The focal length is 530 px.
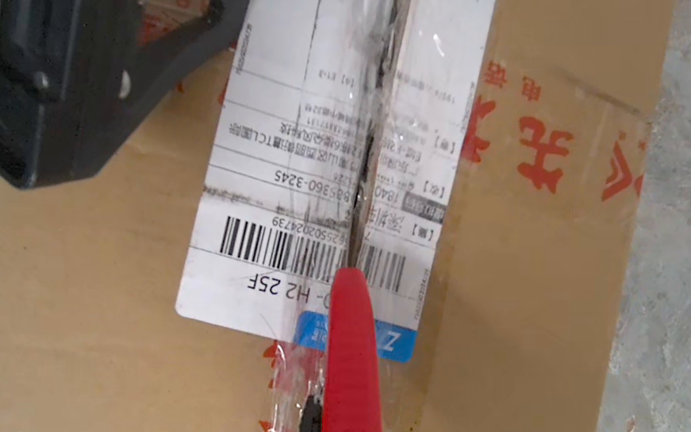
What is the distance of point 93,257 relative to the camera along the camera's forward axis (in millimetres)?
152

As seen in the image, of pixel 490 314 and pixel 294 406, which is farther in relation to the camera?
pixel 490 314

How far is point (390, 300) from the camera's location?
0.554ft

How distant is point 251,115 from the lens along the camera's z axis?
0.554ft

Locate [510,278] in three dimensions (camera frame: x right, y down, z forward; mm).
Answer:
(56, 21, 181)

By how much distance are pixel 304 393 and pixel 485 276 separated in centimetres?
7.0

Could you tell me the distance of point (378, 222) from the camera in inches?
6.71

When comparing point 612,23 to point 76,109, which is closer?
point 76,109

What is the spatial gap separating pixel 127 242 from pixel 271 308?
1.78 inches

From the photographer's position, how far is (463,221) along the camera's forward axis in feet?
0.586

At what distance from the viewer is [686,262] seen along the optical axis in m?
0.355

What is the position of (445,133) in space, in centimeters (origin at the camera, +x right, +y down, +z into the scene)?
(3.2, -2.3, 17.9)

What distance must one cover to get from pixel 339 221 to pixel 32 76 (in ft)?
0.291

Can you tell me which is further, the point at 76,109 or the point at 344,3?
the point at 344,3

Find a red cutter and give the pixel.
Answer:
(351, 420)

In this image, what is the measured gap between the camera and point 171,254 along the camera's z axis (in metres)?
0.157

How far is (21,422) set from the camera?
143mm

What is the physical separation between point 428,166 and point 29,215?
4.67 inches
